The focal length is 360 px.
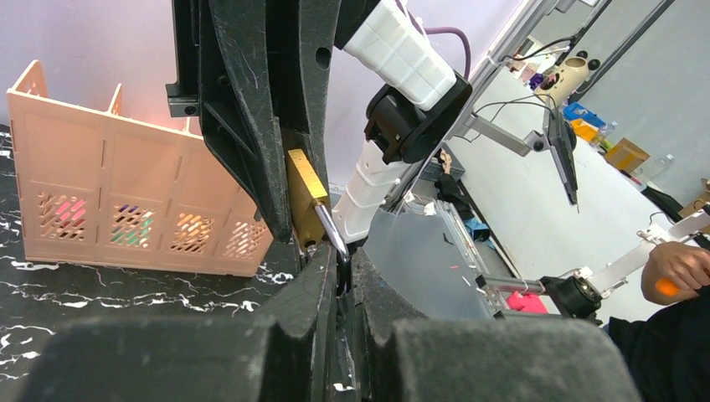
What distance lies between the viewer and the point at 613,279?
0.957m

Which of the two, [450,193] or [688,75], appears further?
[450,193]

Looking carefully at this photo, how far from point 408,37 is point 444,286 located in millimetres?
684

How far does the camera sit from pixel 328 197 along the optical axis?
0.153 metres

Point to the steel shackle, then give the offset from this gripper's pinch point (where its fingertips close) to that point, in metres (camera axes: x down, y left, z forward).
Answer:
(332,230), offset (-0.007, 0.004, -0.007)

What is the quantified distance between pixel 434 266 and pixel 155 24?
791 millimetres

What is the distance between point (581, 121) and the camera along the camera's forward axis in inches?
92.20

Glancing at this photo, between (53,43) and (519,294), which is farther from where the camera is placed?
(519,294)

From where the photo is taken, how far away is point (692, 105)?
199.2 cm

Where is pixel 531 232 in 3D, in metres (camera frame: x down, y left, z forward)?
(0.192, -1.265, 2.493)

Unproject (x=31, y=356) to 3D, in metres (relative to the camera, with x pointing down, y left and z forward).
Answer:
(0.184, 0.385, 0.434)

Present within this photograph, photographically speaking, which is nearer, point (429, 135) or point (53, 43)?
point (429, 135)

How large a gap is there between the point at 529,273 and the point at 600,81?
138.7cm

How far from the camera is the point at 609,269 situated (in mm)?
968

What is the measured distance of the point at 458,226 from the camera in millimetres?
1129

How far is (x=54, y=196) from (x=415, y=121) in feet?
1.506

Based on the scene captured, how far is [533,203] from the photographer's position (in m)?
2.510

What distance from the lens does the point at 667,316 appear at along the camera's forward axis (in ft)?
2.935
